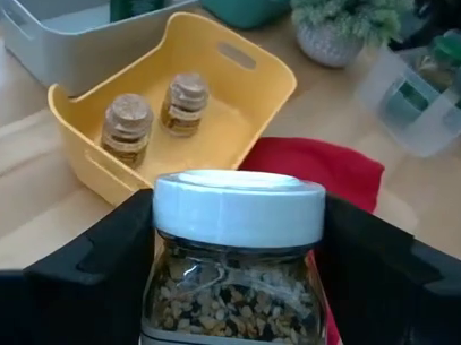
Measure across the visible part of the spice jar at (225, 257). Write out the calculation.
Actual span ≈ 3.4 cm
Opposite edges: (158, 257), (304, 257)
Span in the image = 304 - 158 = 146 px
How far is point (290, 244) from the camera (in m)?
0.078
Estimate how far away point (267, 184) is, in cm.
8.7
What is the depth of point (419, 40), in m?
0.587
